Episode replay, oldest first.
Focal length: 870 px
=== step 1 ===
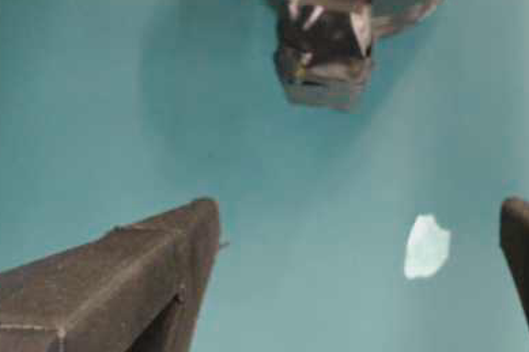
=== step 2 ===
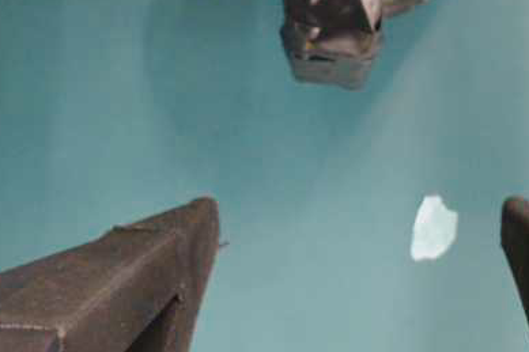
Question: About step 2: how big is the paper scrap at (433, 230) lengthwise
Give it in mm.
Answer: Best guess, 19 mm.

